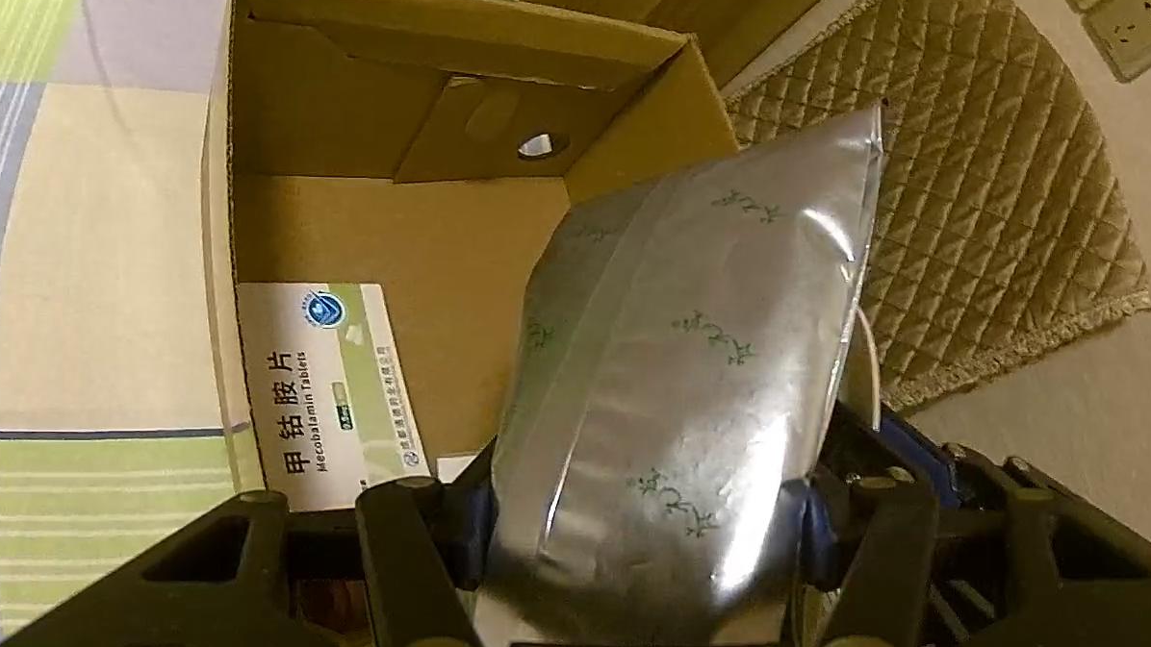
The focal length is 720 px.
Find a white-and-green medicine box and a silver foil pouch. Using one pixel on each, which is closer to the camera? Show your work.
White-and-green medicine box: pixel (327, 396), depth: about 25.3 cm
Silver foil pouch: pixel (693, 377), depth: about 11.6 cm
Depths: 11.6 < 25.3
Answer: silver foil pouch
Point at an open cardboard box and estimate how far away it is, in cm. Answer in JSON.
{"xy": [318, 127], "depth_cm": 29.0}
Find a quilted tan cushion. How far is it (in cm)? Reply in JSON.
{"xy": [972, 204], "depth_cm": 63.2}
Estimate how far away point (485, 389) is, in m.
0.337
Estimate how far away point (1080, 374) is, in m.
0.610
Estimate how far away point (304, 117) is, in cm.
28.0
